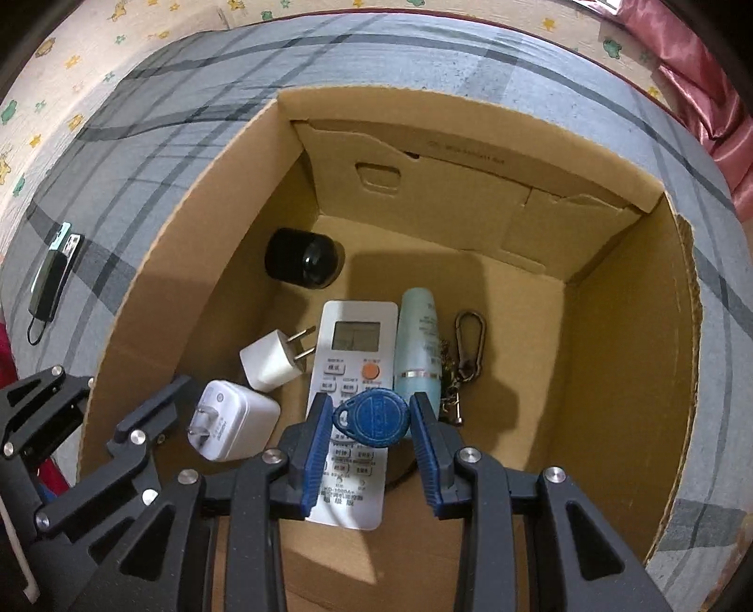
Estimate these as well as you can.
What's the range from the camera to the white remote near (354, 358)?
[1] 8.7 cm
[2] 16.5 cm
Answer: 2
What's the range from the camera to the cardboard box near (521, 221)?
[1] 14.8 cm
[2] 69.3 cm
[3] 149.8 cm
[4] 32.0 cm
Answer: 1
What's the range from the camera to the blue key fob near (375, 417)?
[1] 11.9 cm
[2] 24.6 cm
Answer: 1
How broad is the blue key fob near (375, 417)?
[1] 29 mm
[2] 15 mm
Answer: 1
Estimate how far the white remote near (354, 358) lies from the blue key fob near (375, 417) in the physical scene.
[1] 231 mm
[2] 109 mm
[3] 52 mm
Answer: 3
